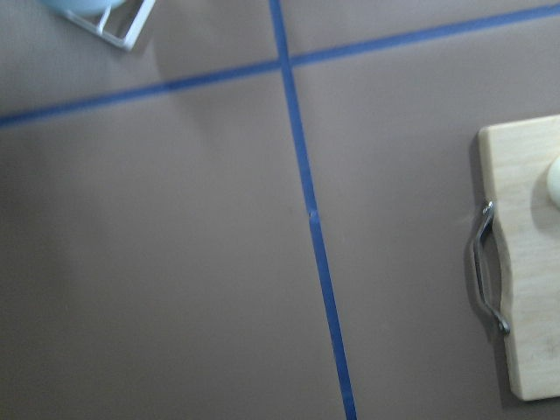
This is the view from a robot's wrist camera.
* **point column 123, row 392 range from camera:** 38 centimetres
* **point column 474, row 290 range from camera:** 36 centimetres
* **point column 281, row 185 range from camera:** 36 centimetres
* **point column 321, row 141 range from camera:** 36 centimetres
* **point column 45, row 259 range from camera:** 37 centimetres
